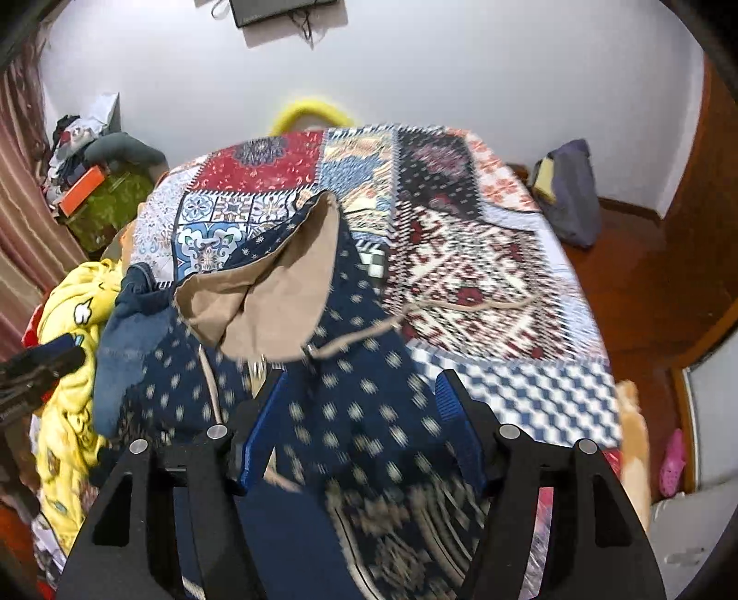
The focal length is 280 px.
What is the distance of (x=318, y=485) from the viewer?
0.620 feet

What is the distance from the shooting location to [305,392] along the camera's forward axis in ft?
0.687

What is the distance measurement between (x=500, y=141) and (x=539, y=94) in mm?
317

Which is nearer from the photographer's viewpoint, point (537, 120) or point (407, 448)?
point (407, 448)

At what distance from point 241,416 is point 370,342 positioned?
169 millimetres

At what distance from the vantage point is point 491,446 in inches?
2.64

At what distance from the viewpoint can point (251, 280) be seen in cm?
32.0

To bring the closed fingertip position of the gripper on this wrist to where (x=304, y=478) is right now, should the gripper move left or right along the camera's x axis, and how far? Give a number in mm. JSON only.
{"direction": "left", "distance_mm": 45}

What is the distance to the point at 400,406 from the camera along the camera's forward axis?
207mm

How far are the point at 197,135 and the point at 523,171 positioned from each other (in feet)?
5.220

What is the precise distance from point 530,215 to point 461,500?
16.71 inches

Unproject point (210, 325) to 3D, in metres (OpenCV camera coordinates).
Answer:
(-0.157, 0.021, 0.270)

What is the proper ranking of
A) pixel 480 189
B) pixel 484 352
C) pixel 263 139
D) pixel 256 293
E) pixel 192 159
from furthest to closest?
1. pixel 192 159
2. pixel 263 139
3. pixel 480 189
4. pixel 256 293
5. pixel 484 352

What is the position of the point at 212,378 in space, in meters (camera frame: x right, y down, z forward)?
(-0.129, 0.064, 0.219)

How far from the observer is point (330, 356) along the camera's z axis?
0.774 ft

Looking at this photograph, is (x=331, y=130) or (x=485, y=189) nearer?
(x=485, y=189)

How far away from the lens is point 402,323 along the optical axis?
0.291m

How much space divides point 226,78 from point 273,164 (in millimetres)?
896

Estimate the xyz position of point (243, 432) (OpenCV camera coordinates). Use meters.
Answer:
(-0.034, 0.037, 0.073)

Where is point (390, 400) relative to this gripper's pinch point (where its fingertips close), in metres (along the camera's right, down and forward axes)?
(0.023, 0.037, 0.083)

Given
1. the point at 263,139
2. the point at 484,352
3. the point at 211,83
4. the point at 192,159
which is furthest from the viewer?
the point at 192,159

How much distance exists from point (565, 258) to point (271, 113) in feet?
4.045

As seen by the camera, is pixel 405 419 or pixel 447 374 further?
pixel 405 419

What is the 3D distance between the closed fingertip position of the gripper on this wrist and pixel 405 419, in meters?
0.095

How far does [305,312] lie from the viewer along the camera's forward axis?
0.292 meters

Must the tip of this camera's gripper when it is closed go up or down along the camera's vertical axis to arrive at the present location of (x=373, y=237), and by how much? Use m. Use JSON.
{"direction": "up", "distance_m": 0.119}

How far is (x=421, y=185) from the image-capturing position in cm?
38.6
